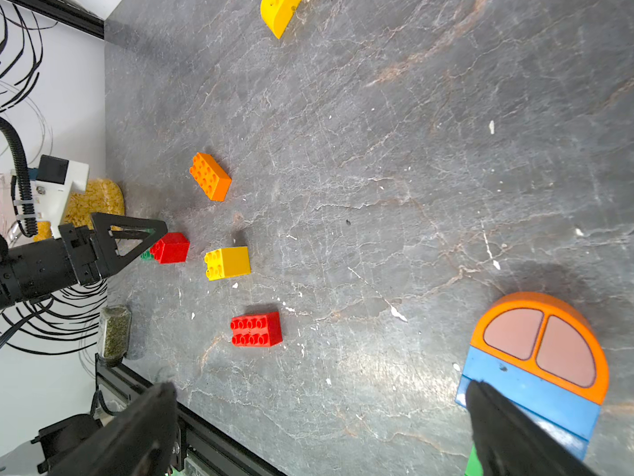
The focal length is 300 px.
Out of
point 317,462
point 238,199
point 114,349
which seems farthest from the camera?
point 114,349

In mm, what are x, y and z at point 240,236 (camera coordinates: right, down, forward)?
(-96, -3, 381)

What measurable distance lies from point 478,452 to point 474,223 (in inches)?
6.16

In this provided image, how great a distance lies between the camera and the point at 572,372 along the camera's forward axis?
158 mm

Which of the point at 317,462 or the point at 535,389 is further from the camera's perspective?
the point at 317,462

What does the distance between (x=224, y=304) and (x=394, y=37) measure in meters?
0.346

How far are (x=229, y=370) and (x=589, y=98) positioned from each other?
433 mm

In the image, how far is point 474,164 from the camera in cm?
21.2

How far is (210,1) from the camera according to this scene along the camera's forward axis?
40.9cm

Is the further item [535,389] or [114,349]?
[114,349]

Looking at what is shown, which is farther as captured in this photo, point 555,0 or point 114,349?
point 114,349

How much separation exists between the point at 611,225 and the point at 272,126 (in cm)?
30.2

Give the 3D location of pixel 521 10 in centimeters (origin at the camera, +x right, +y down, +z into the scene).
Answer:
(13.6, -14.1, 19.1)

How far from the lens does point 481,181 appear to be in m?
0.210

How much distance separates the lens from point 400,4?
0.242 m

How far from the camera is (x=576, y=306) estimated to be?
18.0cm

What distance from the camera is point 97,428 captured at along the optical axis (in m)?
0.467

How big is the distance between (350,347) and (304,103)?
0.233 metres

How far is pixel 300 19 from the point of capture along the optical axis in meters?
0.310

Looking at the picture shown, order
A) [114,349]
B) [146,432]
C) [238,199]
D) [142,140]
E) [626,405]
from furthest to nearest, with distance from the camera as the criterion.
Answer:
1. [114,349]
2. [142,140]
3. [238,199]
4. [626,405]
5. [146,432]

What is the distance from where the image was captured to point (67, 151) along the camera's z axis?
0.678 metres

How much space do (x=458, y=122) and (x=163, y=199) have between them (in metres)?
0.464

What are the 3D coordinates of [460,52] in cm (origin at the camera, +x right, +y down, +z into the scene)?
(10.6, -12.8, 21.5)
